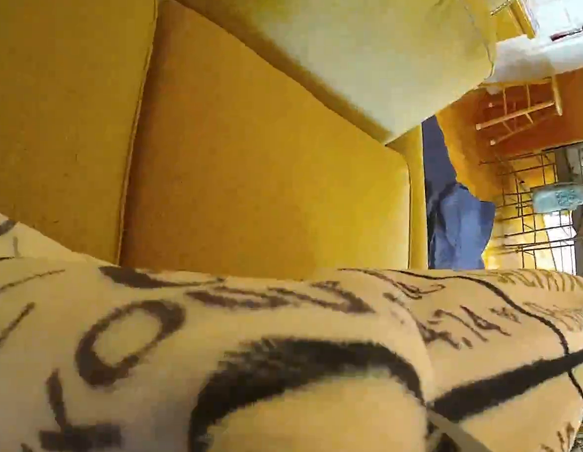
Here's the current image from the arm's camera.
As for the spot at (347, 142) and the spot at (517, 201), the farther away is the spot at (517, 201).
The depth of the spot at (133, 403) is 89 mm.
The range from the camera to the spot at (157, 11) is 614 mm.
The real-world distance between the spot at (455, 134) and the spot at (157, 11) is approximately 2865 mm.
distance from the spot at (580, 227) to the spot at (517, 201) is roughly 685 mm
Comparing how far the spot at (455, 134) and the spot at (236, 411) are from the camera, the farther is the spot at (455, 134).
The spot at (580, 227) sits 3288 mm from the camera.
